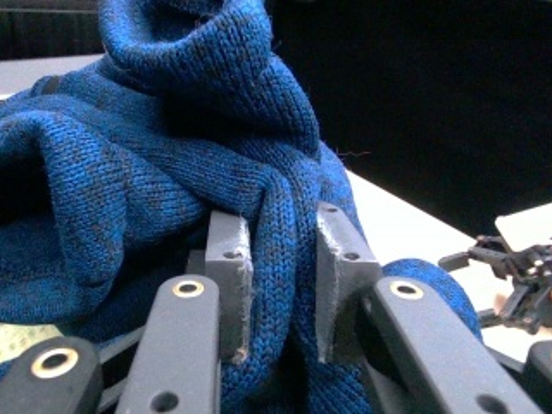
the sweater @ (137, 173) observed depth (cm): 8.8
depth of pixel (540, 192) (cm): 102.9
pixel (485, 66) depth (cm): 103.5
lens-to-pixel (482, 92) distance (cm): 106.0
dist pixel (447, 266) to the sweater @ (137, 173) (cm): 52.3
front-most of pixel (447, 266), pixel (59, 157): pixel (59, 157)
